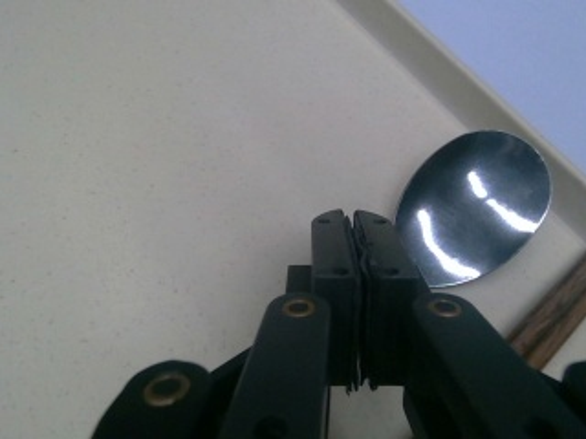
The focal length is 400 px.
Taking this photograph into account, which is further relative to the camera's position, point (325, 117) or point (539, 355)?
point (325, 117)

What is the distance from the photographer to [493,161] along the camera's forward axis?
0.110 meters

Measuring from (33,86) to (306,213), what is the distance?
0.098 metres

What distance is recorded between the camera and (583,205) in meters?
0.114

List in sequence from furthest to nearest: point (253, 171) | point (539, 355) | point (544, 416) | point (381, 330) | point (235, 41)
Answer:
1. point (235, 41)
2. point (253, 171)
3. point (539, 355)
4. point (381, 330)
5. point (544, 416)

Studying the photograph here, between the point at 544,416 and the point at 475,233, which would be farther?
the point at 475,233

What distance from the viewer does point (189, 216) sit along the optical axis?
117 millimetres

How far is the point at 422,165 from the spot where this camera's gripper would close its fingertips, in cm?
3.5

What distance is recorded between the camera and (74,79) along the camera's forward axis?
0.135 m

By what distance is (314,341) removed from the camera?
0.201 feet

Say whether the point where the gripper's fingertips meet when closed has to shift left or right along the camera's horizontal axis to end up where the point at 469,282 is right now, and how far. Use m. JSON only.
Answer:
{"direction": "right", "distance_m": 0.036}

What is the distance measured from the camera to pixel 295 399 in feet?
0.165

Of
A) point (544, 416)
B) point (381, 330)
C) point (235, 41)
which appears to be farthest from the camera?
point (235, 41)

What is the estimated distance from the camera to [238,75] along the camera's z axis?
138 mm

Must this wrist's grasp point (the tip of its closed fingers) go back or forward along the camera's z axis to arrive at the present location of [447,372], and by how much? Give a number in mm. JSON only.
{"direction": "back", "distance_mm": 57}

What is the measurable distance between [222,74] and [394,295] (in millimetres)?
101

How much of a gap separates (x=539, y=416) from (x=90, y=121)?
136mm

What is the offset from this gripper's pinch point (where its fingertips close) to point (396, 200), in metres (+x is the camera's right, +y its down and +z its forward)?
(0.017, -0.012, 0.009)

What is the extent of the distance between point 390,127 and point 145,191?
8.0 centimetres

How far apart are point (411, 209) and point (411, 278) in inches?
1.72

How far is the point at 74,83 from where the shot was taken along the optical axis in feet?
0.439

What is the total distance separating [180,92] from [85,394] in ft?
0.304

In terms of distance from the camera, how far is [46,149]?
4.88 inches

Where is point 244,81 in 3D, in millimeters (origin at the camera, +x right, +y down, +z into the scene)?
(-16, -47, 137)

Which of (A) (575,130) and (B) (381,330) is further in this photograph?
(A) (575,130)

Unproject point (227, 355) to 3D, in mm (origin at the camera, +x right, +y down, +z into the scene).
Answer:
(-16, 35, 102)

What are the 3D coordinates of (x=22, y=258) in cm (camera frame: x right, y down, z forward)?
(-7.3, 1.1, 11.1)
